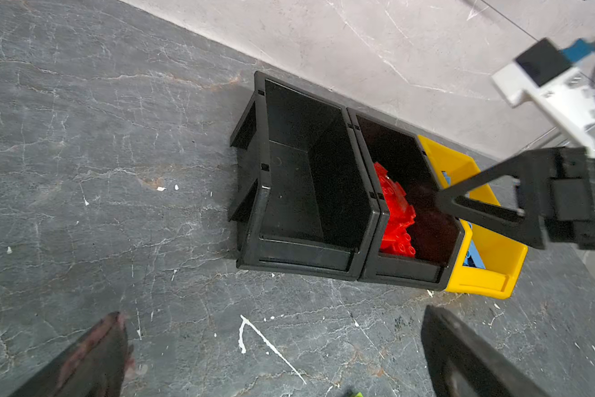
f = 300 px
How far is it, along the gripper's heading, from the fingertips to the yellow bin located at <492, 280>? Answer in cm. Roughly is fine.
approximately 20 centimetres
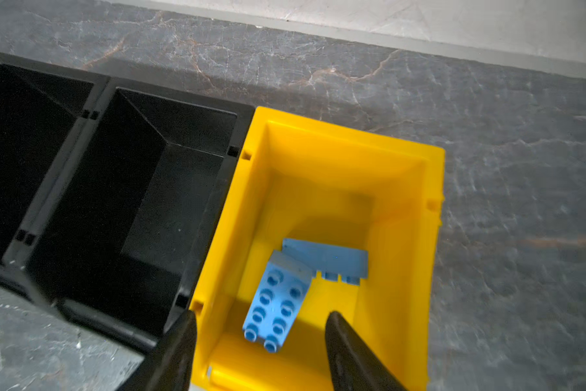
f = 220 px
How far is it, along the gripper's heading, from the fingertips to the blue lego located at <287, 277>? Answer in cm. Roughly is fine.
approximately 5 centimetres
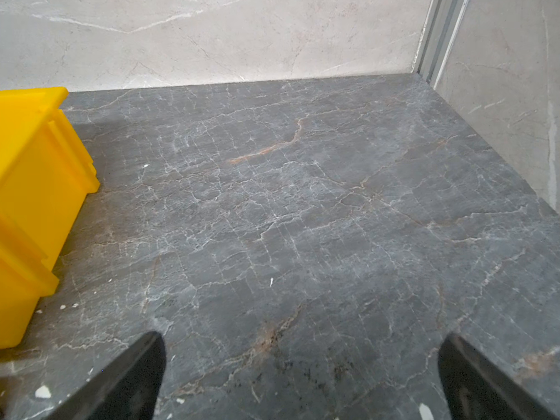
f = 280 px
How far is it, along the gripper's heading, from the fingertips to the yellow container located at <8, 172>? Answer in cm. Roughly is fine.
approximately 9 centimetres
